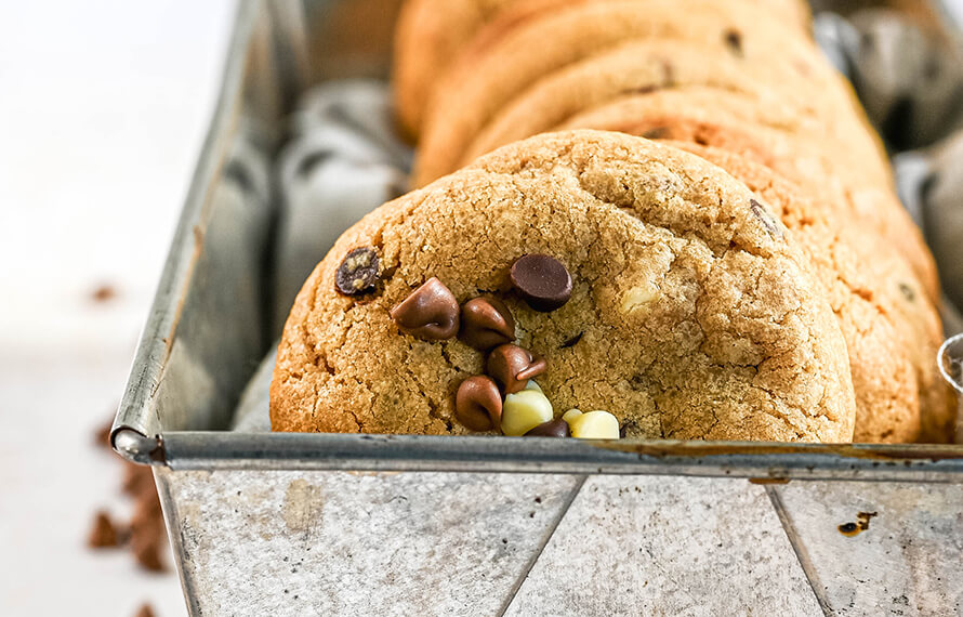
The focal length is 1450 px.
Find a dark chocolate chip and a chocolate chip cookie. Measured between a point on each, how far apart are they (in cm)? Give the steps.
Dark chocolate chip: at (429, 312), depth ~ 20.2 cm
Chocolate chip cookie: at (599, 339), depth ~ 21.1 cm
Gap across the image ~ 2.5 cm
Depth gap = 21.1 - 20.2 = 0.9 cm
Total distance = sqrt(gap across the image**2 + depth gap**2) = sqrt(2.5**2 + 0.9**2) = 2.7 cm
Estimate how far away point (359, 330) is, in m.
0.210
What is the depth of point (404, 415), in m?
0.207
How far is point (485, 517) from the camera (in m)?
0.199
